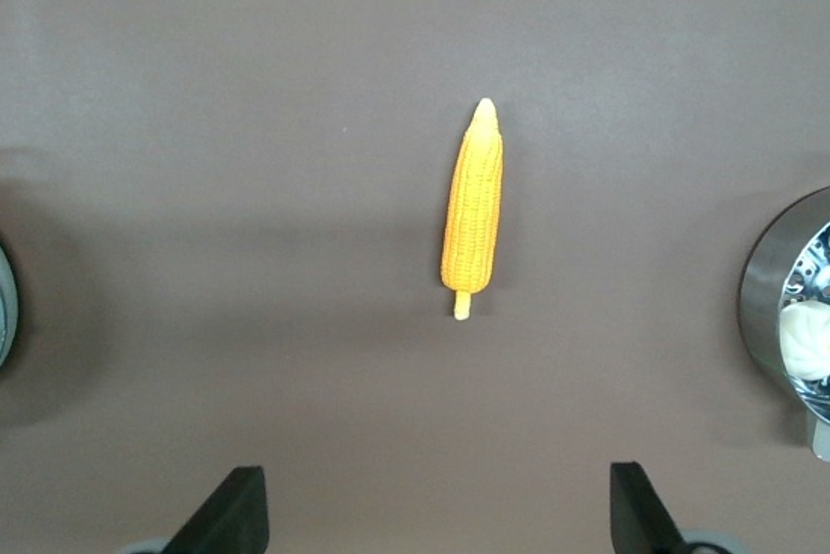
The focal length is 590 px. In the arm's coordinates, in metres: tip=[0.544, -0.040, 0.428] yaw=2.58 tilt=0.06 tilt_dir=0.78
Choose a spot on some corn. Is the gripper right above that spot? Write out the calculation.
Corn: at (467, 249)
Where the gripper would land: (468, 251)
Offset right in the picture ≈ -0.001 m
Offset up in the picture ≈ 0.002 m
Picture right, in the arm's axes = (cos(yaw), sin(yaw)) = (cos(2.58), sin(2.58)) = (-0.846, 0.533)
Picture up, in the arm's axes = (-sin(yaw), cos(yaw)) = (-0.533, -0.846)
Move = offset right × picture right + offset up × picture up = -0.001 × (-0.846, 0.533) + 0.002 × (-0.533, -0.846) = (0.000, -0.002) m
Goal = tip + move = (0.544, -0.040) + (0.000, -0.002) = (0.544, -0.042) m
Distance to move = √(0.000² + (-0.002)²) = 0.002 m
Lined up (within 0.02 m)? 0.002 < 0.02, so yes
